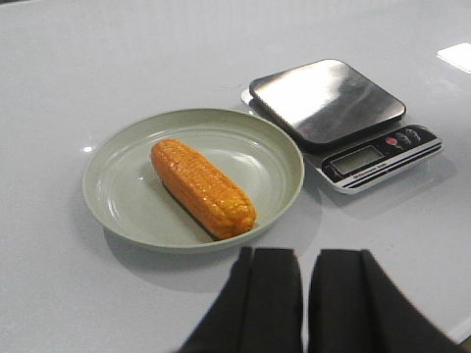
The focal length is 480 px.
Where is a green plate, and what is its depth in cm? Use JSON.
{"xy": [126, 196], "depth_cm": 43.4}
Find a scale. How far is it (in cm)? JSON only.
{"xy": [341, 119], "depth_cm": 50.3}
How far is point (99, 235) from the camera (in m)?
0.411
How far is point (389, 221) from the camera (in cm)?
44.8
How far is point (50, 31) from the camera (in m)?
0.704
